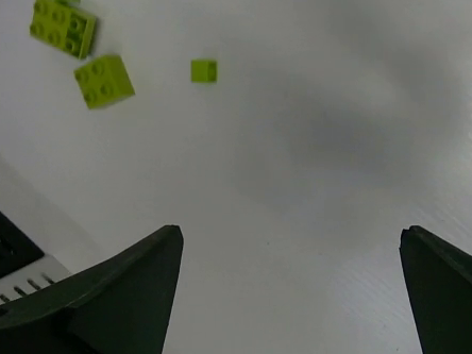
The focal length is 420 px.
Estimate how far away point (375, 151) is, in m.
0.284
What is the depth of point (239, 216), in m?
0.322
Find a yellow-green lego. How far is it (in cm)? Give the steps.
Pixel: (102, 79)
Edge pixels: (81, 90), (125, 72)
Size in pixels = √((125 - 81)² + (90 - 72)²) = 48 px
Real size ≈ 3.5 cm
Distance = focal length × real size / size in pixels = 420 × 3.5 / 48 = 30.6 cm
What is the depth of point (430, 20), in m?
0.257
